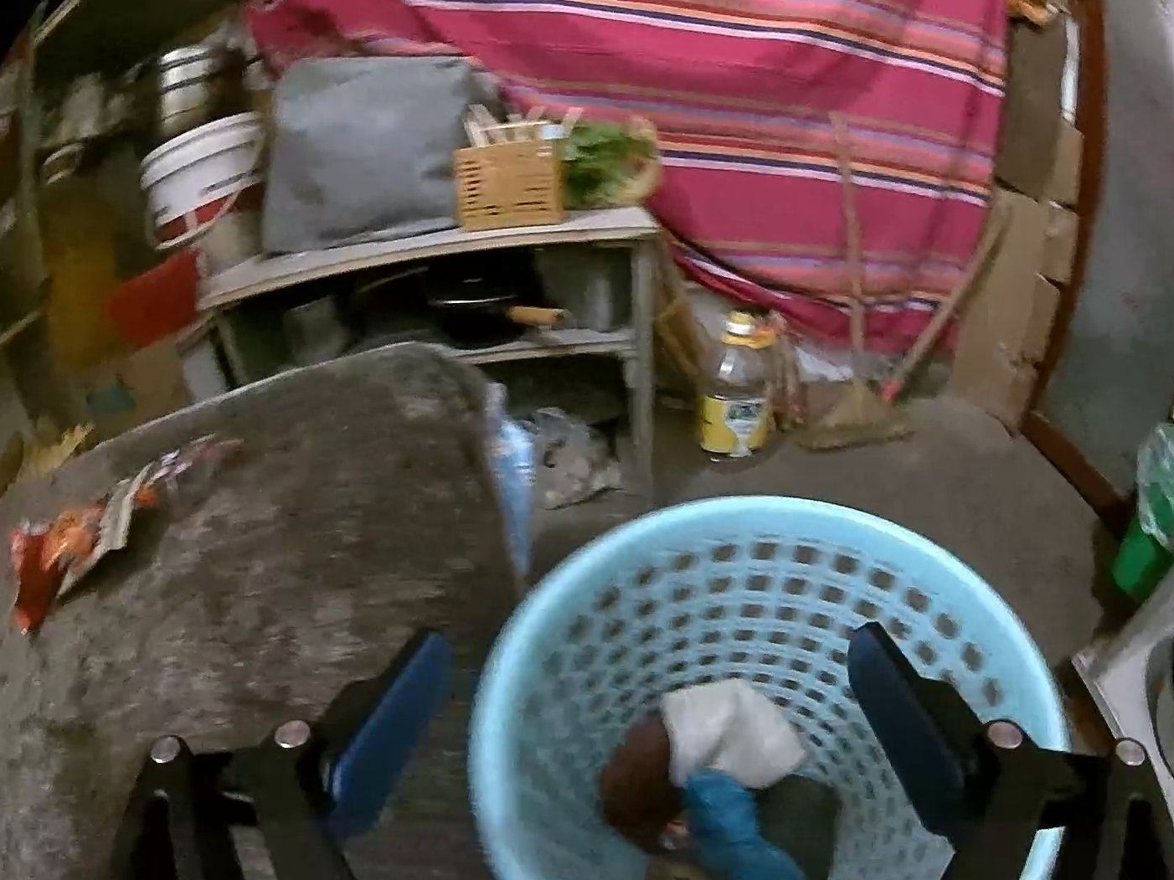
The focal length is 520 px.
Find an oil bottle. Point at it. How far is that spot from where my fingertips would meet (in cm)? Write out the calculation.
Where the fingertips would meet: pixel (650, 621), depth ≈ 12.9 cm
Oil bottle: pixel (738, 373), depth ≈ 102.5 cm
Ahead = object depth − fingertip depth = 102.5 − 12.9 = 89.6 cm
Right of the fingertips ≈ 18.6 cm
Down from the fingertips ≈ -25.1 cm
Total distance = √(ahead² + right² + down²) = √(89.6² + 18.6² + (-25.1)²) = 94.9 cm
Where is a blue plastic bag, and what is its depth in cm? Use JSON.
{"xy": [734, 853], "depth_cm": 25.2}
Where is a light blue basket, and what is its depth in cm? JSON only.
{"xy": [753, 589], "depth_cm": 29.2}
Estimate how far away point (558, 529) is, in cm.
98.2
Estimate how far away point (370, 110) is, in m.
0.557
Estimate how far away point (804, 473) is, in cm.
110.8
